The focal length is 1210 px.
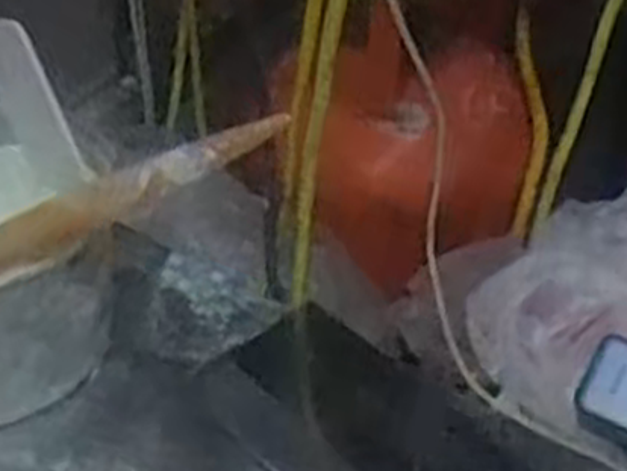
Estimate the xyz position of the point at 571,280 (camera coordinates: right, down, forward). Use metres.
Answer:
(0.168, 0.030, 0.786)

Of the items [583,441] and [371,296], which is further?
[371,296]

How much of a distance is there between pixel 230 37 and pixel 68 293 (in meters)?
0.553

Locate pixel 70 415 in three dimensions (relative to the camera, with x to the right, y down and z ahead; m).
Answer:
(-0.136, 0.101, 0.693)

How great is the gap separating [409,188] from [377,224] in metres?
0.045

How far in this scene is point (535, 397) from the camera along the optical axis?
755mm

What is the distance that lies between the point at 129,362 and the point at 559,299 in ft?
0.902

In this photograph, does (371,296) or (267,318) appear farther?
(371,296)

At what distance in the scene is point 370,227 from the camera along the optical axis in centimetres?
105.4

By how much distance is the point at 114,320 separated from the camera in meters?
0.735

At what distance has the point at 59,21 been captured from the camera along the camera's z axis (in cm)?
101.3

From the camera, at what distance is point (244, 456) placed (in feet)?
2.198

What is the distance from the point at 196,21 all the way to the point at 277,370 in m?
0.520

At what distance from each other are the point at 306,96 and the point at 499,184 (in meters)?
0.554

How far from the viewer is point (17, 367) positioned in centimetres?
64.3

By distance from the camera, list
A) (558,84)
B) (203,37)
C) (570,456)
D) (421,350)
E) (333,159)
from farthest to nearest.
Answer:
(558,84) > (203,37) > (333,159) > (421,350) > (570,456)

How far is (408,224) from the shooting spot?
105.6cm

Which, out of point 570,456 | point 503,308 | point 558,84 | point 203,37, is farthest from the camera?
point 558,84

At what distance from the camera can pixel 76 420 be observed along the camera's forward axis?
0.690 m

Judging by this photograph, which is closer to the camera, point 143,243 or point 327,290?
point 143,243

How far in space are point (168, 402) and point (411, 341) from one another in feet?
0.749

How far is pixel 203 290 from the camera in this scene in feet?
2.539

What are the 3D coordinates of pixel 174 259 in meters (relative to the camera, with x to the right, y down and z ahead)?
(-0.090, 0.015, 0.793)
